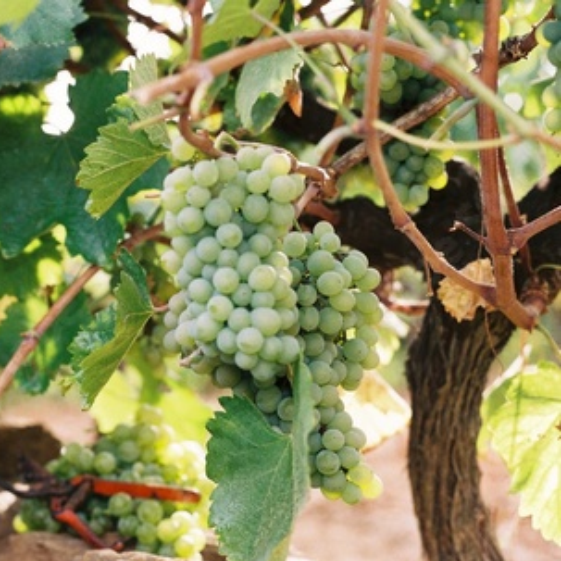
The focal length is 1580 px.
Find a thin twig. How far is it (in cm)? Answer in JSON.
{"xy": [282, 45], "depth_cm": 86.4}
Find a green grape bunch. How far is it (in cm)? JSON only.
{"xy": [269, 300], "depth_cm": 88.9}
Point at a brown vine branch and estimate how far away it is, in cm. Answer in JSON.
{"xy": [6, 384], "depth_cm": 111.8}
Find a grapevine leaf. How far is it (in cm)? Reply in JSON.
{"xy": [258, 482], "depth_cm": 93.3}
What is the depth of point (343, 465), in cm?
93.5
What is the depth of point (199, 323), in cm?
90.4
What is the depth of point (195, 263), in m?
0.918
